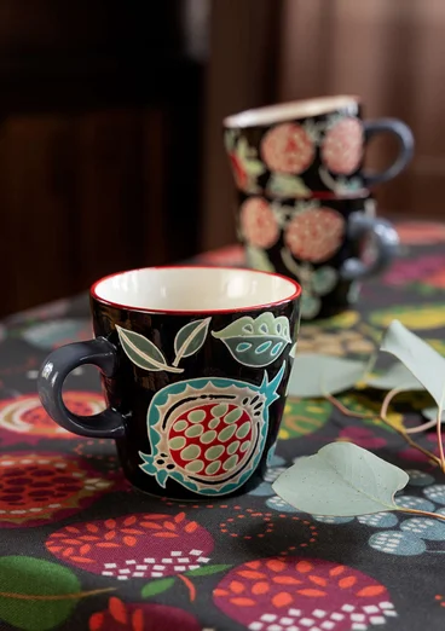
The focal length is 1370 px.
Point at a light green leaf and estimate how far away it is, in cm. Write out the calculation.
Position in the image: (341, 482)
Edges: (272, 485), (408, 480)
Apparent size = √((408 - 272)² + (485 - 480)²) = 136 px
Actual size ≈ 5.6 cm
Distance = focal length × actual size / apparent size = 1370 × 5.6 / 136 = 56.4 cm
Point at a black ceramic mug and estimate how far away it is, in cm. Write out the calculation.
Position in the image: (184, 374)
Edges: (121, 463), (266, 275)
Apparent size = √((266 - 121)² + (463 - 275)²) = 237 px
Actual size ≈ 10.3 cm
Distance = focal length × actual size / apparent size = 1370 × 10.3 / 237 = 59.5 cm
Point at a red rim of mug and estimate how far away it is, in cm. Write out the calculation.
Position in the image: (198, 311)
Edges: (90, 291), (300, 289)
Apparent size = √((300 - 90)² + (291 - 289)²) = 210 px
Actual size ≈ 9.6 cm
Distance = focal length × actual size / apparent size = 1370 × 9.6 / 210 = 62.6 cm
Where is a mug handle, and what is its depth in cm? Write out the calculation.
Position in the image: (58, 377)
Edges: (69, 345), (91, 436)
Apparent size = √((91 - 69)² + (436 - 345)²) = 94 px
Actual size ≈ 4.1 cm
Distance = focal length × actual size / apparent size = 1370 × 4.1 / 94 = 59.8 cm
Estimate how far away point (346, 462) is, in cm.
57.1
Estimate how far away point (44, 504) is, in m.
0.599
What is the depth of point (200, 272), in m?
0.685
